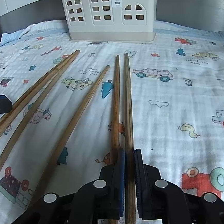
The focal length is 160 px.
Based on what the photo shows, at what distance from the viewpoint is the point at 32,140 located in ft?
0.51

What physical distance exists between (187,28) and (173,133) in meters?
0.34

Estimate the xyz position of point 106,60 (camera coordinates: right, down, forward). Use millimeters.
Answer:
(-10, -82, 246)

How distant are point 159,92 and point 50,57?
224 mm

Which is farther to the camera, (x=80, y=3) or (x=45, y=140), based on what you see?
(x=80, y=3)

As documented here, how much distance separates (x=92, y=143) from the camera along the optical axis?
146 millimetres

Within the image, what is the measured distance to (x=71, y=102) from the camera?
187 millimetres

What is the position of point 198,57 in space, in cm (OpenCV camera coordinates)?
(14.5, -9.5, 23.2)

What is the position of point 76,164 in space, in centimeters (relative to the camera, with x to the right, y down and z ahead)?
(-3.1, 4.6, 13.2)

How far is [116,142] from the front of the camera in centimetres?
14.1

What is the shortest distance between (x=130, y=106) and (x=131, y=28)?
18.2 centimetres

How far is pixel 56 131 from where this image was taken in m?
0.16

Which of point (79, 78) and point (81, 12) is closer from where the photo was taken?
point (79, 78)

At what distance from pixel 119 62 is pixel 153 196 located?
0.653ft

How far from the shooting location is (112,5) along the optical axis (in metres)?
0.24

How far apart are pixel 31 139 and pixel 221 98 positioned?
226 mm

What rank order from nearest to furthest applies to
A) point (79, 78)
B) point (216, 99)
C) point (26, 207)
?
point (26, 207)
point (216, 99)
point (79, 78)

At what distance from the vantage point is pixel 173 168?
0.388ft

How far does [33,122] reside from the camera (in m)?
0.17

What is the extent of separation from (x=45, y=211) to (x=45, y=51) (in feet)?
1.10

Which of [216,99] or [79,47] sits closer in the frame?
[216,99]

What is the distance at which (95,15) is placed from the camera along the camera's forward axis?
10.66 inches

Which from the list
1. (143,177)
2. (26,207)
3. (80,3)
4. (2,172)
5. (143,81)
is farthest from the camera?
(80,3)
